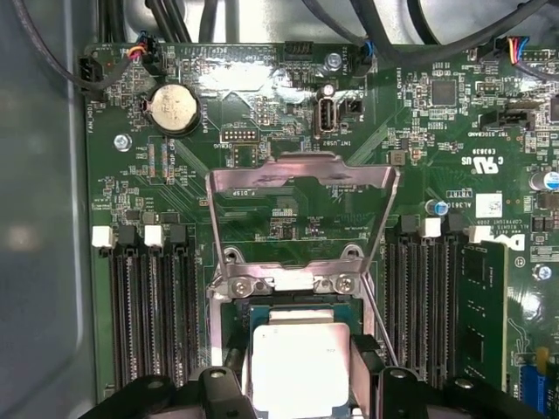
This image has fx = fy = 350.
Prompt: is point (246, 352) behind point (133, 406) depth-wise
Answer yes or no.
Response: yes

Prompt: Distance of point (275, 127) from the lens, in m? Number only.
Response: 0.159

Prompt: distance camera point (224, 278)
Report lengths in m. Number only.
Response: 0.158

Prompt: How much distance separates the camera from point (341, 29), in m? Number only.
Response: 0.162

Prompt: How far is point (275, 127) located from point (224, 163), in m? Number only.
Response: 0.029

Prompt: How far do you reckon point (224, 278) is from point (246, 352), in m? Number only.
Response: 0.034

